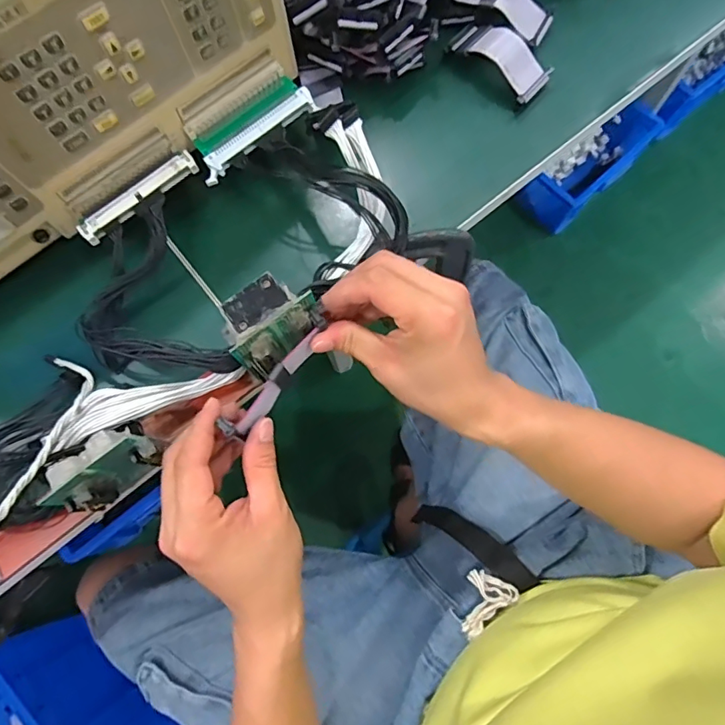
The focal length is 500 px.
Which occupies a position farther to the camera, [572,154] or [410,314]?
[572,154]

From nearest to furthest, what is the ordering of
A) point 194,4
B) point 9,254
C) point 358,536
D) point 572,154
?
point 194,4 → point 9,254 → point 358,536 → point 572,154

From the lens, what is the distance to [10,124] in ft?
1.00

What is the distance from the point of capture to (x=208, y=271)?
412 millimetres

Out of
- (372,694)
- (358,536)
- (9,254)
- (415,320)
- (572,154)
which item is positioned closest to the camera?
(415,320)

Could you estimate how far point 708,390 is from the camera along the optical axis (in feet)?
3.62

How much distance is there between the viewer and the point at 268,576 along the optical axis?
1.007 ft

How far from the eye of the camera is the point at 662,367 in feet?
3.71

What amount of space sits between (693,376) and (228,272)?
3.602 ft

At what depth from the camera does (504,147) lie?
1.498ft

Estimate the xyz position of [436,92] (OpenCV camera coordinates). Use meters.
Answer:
(0.065, -0.237, 0.441)

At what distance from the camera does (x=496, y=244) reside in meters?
1.28

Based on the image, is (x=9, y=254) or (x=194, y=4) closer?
(x=194, y=4)

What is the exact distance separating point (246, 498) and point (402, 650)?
0.800 ft

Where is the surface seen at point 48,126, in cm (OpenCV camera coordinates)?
(-20.1, -15.1, 32.2)

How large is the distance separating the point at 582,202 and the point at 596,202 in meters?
0.10

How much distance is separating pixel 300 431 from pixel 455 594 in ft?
2.24

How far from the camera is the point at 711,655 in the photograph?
243 mm

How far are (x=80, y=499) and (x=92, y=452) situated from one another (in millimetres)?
33

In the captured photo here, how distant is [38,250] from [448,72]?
0.37 meters

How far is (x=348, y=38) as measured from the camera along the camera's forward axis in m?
0.42

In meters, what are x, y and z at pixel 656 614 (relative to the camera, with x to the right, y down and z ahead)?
(0.166, 0.142, 0.284)

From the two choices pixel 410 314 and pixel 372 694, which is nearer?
pixel 410 314
